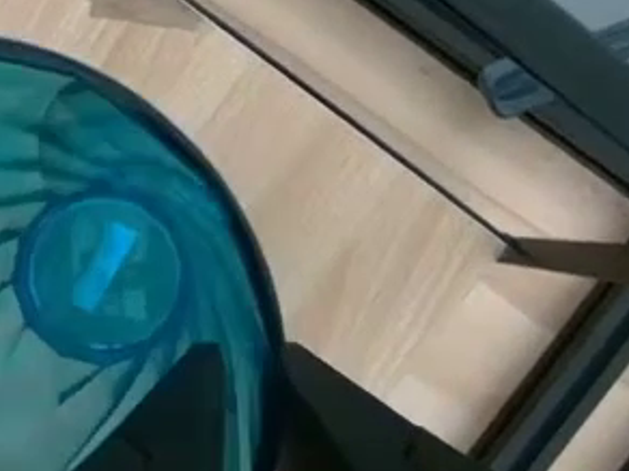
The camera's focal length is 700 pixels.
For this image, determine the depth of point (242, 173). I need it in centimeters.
~24.7 centimeters
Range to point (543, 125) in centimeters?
~30.6 centimeters
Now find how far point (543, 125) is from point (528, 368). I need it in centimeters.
~9.9 centimeters
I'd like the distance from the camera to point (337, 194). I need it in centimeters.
~25.2 centimeters
